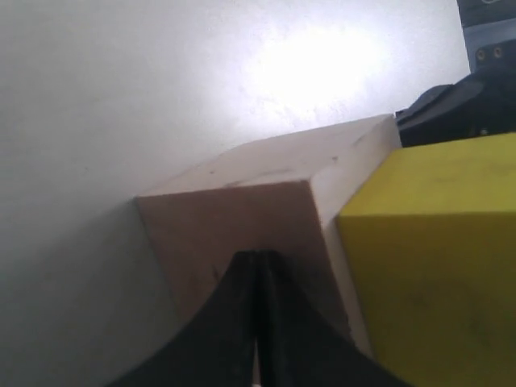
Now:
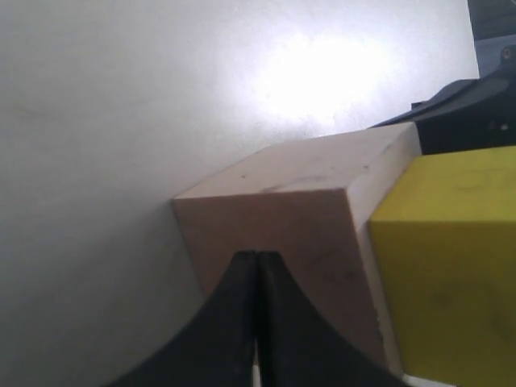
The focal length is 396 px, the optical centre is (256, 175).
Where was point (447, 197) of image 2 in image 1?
[420, 188]
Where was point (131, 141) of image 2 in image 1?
[85, 140]
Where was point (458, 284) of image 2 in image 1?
[434, 281]
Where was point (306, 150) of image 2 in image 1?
[278, 144]
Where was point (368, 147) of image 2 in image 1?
[340, 138]
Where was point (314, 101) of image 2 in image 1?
[293, 96]
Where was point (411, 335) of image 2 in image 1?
[389, 338]
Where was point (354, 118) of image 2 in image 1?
[336, 113]
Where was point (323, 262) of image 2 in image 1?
[291, 262]
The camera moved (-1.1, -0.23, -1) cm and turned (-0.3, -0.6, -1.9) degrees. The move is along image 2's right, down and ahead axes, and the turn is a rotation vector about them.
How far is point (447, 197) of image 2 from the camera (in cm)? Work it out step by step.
Same point in image 1: (420, 188)
Lens distortion: small
Corrected for the turn = (420, 188) rotated by (0.3, 0.6, 1.9) degrees = (424, 191)
Parallax in x = 424 − 447 = -23 px
Pixels from centre = 424 − 256 = 168 px
Depth = (focal length × move right − pixels from centre × move ahead) / parallax = (396 × (-1.1) − 168 × (-1)) / (-23) = (-435.6 − (-168)) / (-23) = -267.6 / (-23) = 11.6 cm
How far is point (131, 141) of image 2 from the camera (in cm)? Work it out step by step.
Same point in image 1: (85, 140)
Lens distortion: small
Corrected for the turn = (85, 140) rotated by (0.3, 0.6, 1.9) degrees = (91, 133)
Parallax in x = 91 − 131 = -40 px
Pixels from centre = 91 − 256 = -165 px
Depth = (focal length × move right − pixels from centre × move ahead) / parallax = (396 × (-1.1) − (-165) × (-1)) / (-40) = (-435.6 − 165) / (-40) = -600.6 / (-40) = 15.0 cm
